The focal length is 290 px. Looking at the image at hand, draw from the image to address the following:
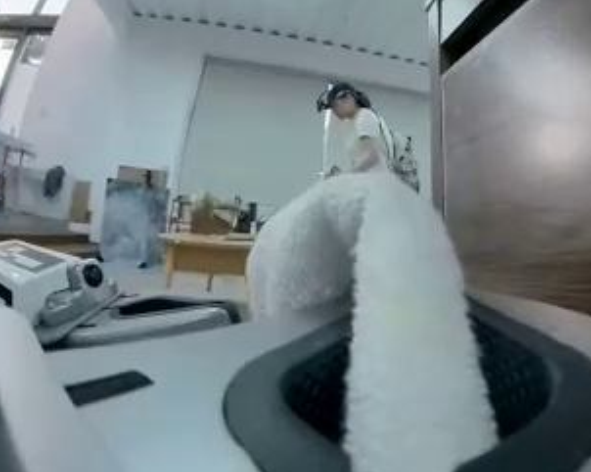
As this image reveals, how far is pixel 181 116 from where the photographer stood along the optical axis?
375.3 cm

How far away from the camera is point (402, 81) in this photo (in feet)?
12.15

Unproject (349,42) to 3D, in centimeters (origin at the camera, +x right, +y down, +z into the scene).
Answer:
(55.3, -254.0, 339.4)

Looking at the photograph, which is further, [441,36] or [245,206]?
[245,206]

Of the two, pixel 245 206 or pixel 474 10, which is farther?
pixel 245 206

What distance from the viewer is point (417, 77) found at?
3.67 metres

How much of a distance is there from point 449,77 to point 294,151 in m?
3.97

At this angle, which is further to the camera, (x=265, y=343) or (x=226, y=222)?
(x=226, y=222)

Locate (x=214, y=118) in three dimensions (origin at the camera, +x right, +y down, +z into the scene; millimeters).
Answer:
(-1133, -1449, 3893)

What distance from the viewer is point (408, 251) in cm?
7.3

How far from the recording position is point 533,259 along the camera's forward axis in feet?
0.38

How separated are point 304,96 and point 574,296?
4306 millimetres

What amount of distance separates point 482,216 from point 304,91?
426.4cm

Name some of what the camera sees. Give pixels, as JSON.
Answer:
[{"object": "cloth", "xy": [382, 343]}]

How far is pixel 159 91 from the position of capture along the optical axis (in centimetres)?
368.9

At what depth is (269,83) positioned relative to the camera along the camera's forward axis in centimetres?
389.3

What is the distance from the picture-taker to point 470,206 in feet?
0.55

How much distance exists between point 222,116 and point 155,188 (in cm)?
130.5
